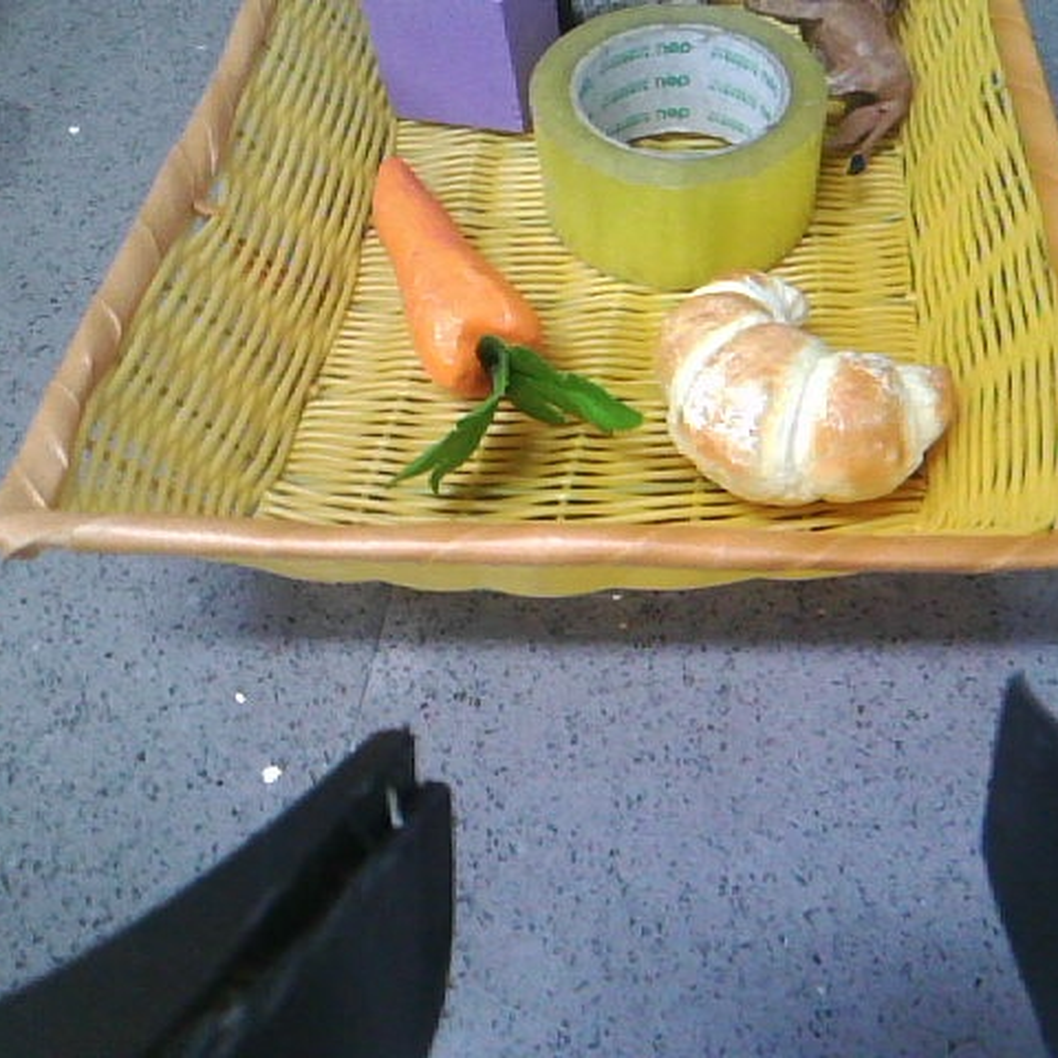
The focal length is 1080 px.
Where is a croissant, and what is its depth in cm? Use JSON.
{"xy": [796, 406], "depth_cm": 31.3}
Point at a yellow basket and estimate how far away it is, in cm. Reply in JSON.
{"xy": [567, 541], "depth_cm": 26.6}
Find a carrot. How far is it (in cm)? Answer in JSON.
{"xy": [444, 274], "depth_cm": 35.9}
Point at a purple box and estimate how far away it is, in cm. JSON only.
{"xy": [459, 49], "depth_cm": 43.3}
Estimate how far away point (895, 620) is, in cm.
34.4
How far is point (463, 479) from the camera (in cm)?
35.5
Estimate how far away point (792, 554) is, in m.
0.269
